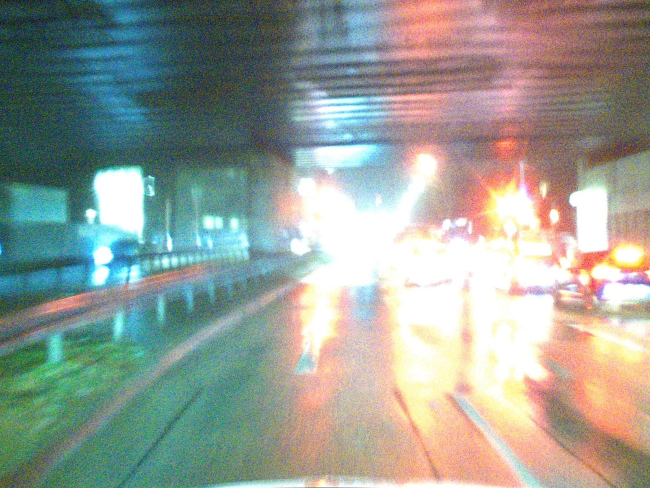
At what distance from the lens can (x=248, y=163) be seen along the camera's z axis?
2794 centimetres

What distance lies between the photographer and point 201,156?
3060 cm

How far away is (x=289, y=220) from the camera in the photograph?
32334 mm

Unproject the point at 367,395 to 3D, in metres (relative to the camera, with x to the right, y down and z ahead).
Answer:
(0.44, 1.50, 6.84)

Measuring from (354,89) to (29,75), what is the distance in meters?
7.61

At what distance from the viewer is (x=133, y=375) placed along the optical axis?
263 inches

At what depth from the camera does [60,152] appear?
3071 cm

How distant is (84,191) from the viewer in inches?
3099

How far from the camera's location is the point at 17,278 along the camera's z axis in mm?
17120

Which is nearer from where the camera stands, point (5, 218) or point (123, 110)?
point (123, 110)

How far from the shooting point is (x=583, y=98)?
1678 cm

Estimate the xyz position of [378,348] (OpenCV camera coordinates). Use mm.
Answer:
(814, 1506, 9953)

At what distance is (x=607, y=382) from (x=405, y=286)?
50.7 ft

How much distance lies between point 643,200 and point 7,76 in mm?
22907

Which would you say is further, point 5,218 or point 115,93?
point 5,218

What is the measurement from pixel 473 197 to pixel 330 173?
20.6 metres

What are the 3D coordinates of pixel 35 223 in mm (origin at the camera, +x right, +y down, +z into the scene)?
(-20820, -1378, 47108)

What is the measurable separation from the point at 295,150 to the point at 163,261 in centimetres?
755

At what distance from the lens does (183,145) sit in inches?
1047

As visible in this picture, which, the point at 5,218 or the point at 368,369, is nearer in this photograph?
the point at 368,369

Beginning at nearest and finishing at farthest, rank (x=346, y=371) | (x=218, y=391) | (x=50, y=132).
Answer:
(x=218, y=391), (x=346, y=371), (x=50, y=132)

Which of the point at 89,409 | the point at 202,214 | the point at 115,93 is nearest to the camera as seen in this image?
the point at 89,409

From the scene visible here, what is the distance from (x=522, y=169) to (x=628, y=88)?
42028 millimetres
